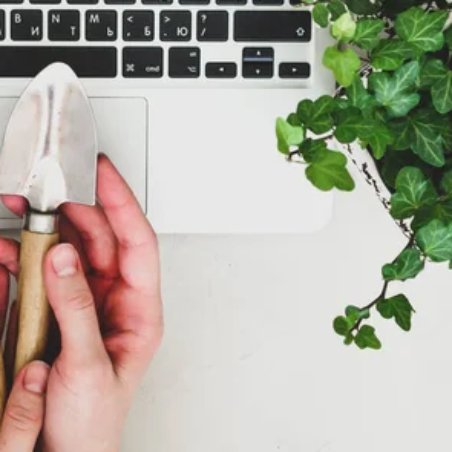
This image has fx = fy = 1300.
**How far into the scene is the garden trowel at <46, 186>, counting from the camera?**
Somewhere near 636 millimeters.

